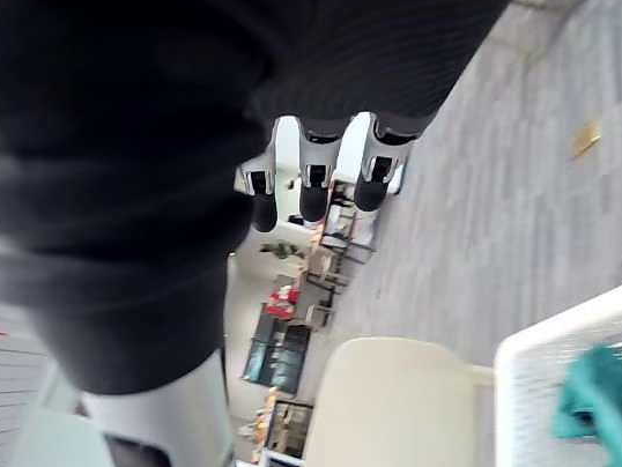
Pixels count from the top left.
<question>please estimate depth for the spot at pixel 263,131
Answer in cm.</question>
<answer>6.2 centimetres</answer>
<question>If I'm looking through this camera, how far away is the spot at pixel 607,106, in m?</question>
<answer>1.136 metres</answer>
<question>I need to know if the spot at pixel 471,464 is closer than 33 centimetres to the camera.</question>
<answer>no</answer>
